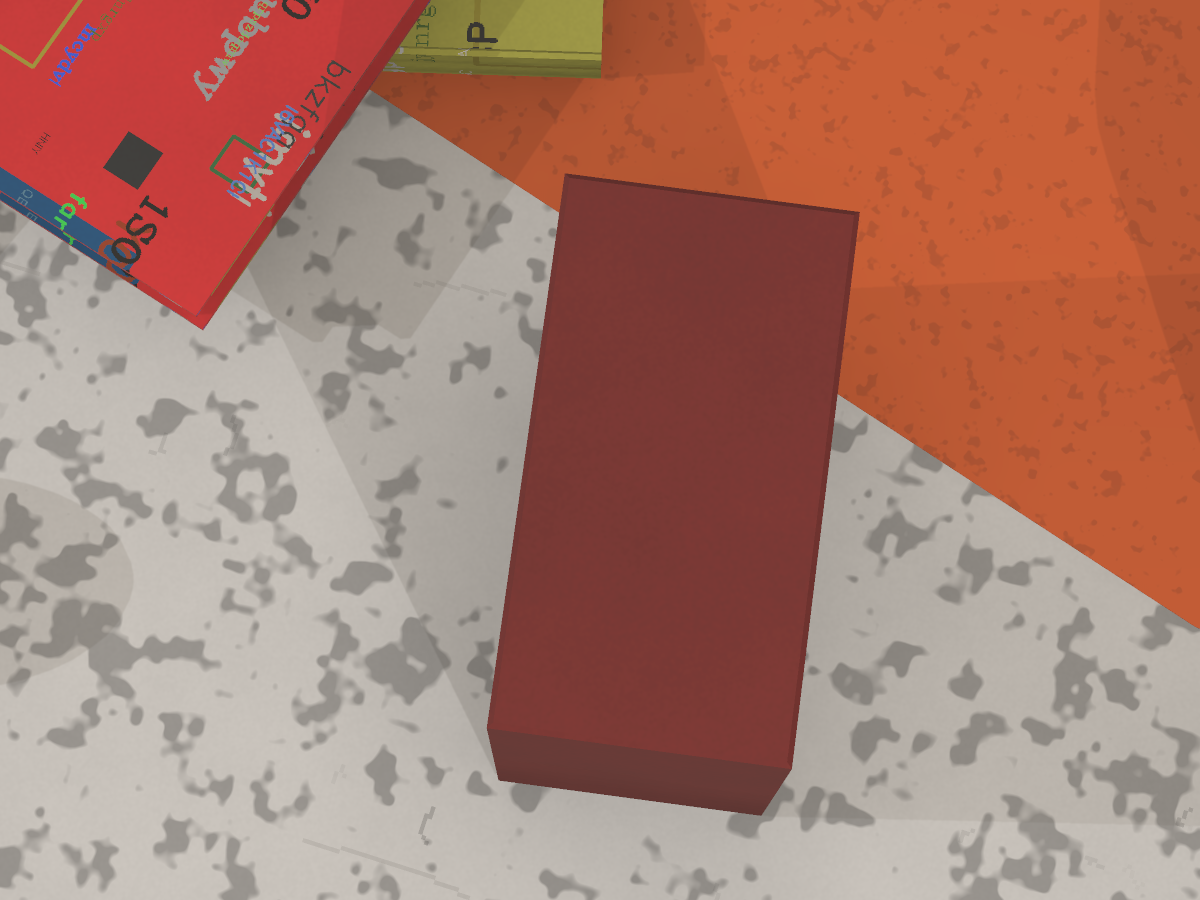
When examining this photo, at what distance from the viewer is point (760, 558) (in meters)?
0.444

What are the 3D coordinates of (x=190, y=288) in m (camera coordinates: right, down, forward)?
(-0.063, -0.025, 0.505)

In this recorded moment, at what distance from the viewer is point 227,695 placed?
20.23 inches

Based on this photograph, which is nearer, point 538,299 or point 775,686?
point 775,686

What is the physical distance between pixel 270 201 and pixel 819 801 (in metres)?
0.127

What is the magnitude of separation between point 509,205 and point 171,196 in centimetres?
5.6

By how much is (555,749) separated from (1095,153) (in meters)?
0.147

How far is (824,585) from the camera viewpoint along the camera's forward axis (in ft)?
1.700

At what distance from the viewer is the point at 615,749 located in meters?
0.444

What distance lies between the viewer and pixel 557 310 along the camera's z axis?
0.450 m

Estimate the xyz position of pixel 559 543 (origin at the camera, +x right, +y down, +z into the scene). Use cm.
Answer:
(-0.6, 1.3, 44.4)

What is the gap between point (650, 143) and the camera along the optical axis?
0.532m

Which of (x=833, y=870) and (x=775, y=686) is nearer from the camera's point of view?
(x=775, y=686)

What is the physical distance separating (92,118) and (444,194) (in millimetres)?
58

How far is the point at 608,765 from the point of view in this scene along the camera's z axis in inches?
18.35

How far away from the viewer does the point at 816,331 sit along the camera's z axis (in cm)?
45.0

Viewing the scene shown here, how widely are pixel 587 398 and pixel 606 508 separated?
1.6cm

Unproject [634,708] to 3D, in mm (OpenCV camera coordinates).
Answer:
(5, 35, 439)

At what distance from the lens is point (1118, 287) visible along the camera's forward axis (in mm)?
528
